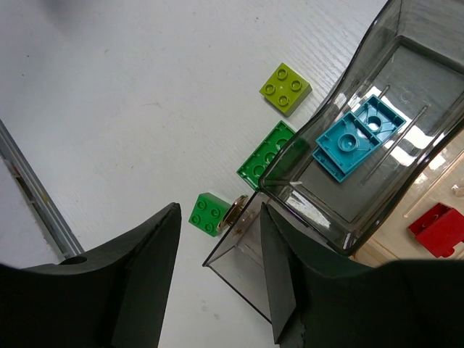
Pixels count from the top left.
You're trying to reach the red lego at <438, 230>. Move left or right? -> right
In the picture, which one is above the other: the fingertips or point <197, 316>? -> the fingertips
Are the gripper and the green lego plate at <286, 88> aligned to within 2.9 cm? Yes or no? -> no
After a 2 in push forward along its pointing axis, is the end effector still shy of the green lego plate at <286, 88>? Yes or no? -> yes
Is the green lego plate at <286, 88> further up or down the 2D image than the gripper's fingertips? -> up
